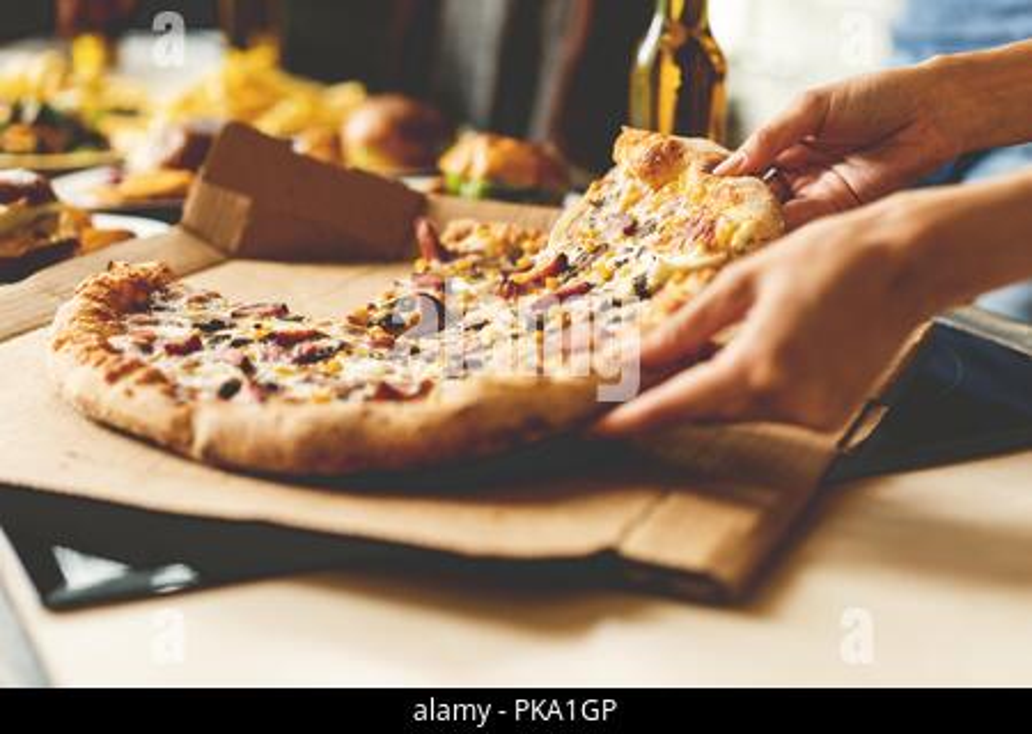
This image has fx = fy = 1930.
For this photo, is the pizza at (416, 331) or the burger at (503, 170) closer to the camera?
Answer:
the pizza
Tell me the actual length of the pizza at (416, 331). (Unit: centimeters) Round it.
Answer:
36 cm
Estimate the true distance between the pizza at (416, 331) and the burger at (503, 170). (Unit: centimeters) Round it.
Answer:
34 cm
